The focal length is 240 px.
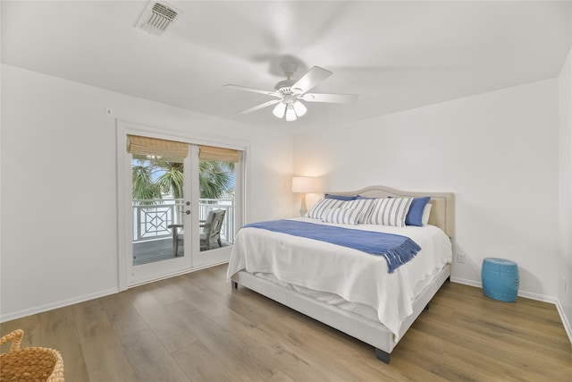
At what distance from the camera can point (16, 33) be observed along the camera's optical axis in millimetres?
1816

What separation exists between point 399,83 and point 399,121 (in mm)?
1075

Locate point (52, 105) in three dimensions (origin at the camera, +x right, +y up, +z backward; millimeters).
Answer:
(-2378, 873, -2457)

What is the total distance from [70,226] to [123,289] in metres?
0.93

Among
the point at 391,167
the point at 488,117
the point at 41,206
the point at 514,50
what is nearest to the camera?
the point at 514,50

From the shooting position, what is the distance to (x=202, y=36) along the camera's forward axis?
6.02 ft

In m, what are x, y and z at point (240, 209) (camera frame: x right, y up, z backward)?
(-0.79, -0.33, -4.24)

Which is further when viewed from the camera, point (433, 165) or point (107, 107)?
point (433, 165)

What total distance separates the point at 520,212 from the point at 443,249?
904 millimetres

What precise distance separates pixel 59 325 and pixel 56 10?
8.18 ft

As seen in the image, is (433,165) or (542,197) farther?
(433,165)

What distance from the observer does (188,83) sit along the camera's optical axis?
8.68 ft

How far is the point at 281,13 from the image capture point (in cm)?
159

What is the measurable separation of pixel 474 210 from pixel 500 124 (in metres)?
1.04

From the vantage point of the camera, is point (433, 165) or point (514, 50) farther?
point (433, 165)

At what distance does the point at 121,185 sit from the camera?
288cm

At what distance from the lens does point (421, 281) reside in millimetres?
2121

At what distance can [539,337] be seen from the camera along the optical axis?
1934 mm

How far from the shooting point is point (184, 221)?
3.52 metres

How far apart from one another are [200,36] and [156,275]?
9.58 feet

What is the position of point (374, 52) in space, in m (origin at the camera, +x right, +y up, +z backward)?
(0.75, 1.16, -2.03)

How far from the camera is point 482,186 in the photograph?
2916 mm

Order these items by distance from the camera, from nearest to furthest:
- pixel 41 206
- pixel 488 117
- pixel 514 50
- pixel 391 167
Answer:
pixel 514 50, pixel 41 206, pixel 488 117, pixel 391 167
